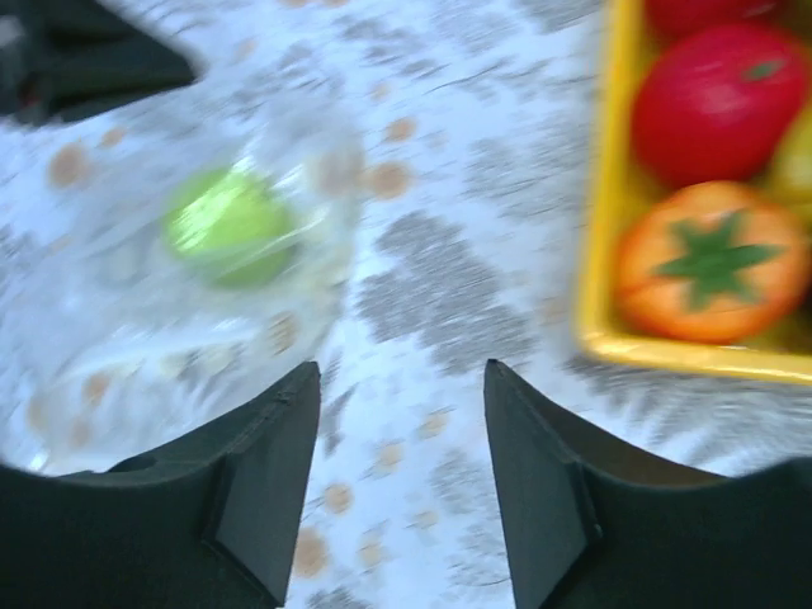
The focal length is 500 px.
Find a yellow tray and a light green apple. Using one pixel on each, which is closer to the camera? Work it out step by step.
Yellow tray: pixel (777, 355), depth ≈ 20.2 cm
Light green apple: pixel (223, 216), depth ≈ 30.4 cm
Compare the depths: 20.2 < 30.4
Answer: yellow tray
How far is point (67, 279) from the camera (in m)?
0.421
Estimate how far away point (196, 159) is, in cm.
40.5
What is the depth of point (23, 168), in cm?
47.1
